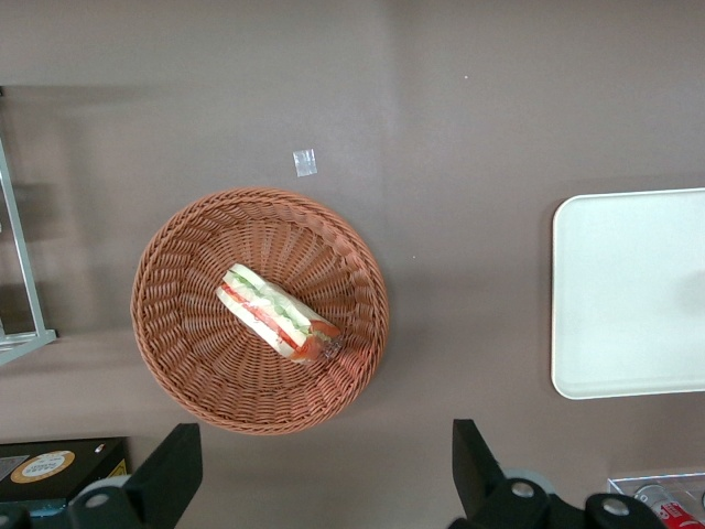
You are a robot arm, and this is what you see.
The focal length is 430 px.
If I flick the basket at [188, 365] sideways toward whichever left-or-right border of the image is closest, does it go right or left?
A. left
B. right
A.
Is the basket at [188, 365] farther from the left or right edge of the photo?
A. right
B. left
A.
